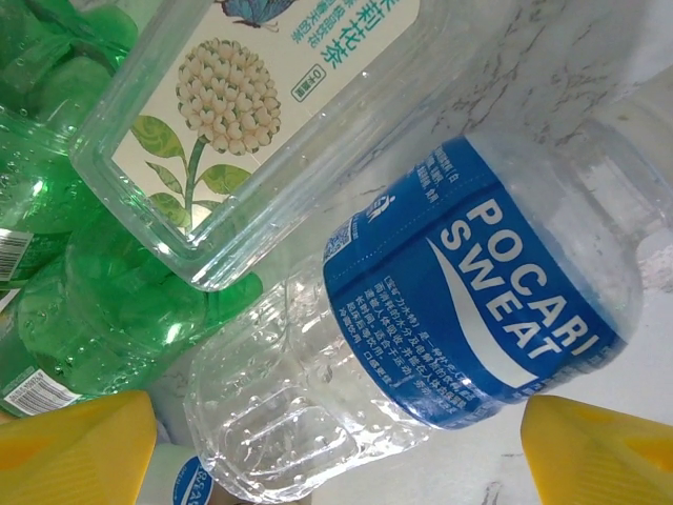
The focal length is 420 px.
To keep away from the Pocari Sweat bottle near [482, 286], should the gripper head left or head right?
Left
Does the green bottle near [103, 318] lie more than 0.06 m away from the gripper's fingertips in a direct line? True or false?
True
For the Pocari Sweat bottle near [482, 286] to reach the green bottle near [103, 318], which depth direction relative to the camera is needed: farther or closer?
Farther
